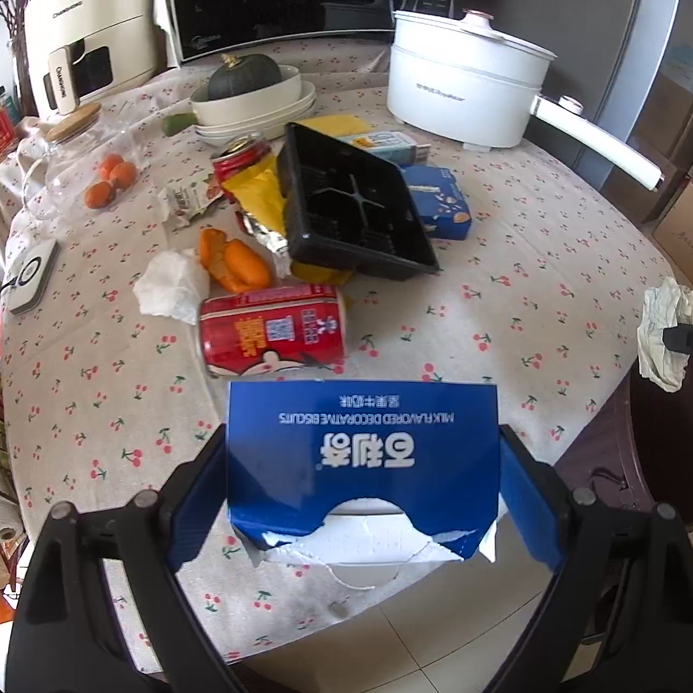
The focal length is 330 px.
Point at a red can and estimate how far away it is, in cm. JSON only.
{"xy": [267, 331], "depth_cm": 17.5}
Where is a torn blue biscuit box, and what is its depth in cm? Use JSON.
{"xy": [342, 472], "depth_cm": 9.0}
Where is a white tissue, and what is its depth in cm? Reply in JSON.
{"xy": [174, 284], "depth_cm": 20.2}
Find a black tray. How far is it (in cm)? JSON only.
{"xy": [348, 211], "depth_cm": 21.4}
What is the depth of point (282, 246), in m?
0.22
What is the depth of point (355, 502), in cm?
8.8
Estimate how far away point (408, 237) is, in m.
0.24
